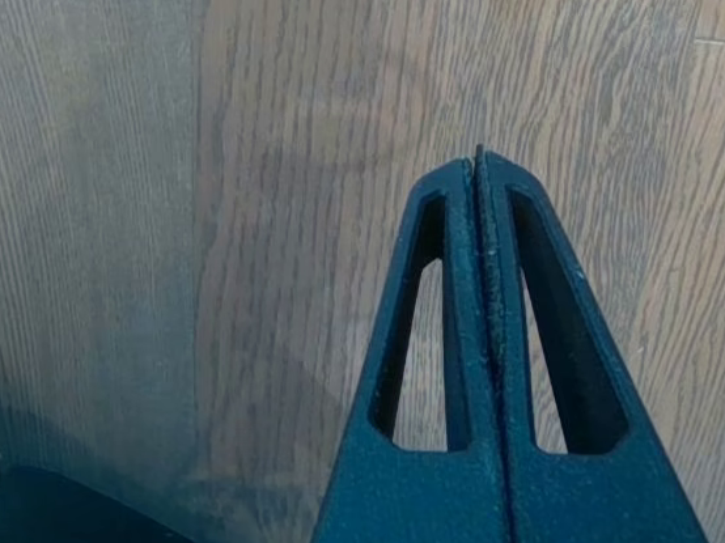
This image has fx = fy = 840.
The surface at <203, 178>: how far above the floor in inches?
It's 0.0 inches up.

